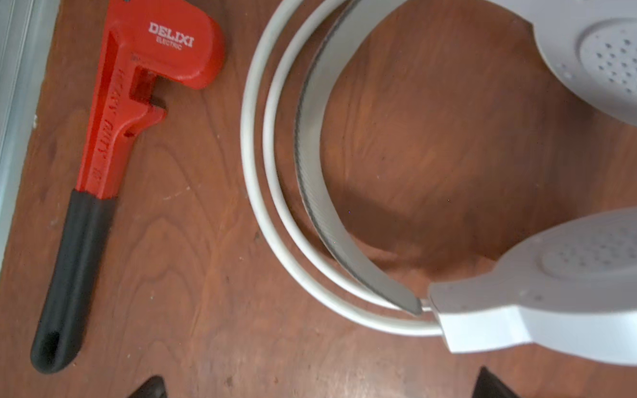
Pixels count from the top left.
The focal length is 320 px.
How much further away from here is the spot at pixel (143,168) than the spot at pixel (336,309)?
1.5 inches
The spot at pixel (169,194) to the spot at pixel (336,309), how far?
4.7 inches
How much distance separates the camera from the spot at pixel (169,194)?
7.8 inches
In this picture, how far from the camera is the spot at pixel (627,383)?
8.0 inches
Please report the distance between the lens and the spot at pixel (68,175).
7.8 inches
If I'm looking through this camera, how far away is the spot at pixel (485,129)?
7.5 inches
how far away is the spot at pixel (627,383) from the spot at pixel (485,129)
7.1 inches
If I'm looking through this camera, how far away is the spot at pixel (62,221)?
8.0 inches
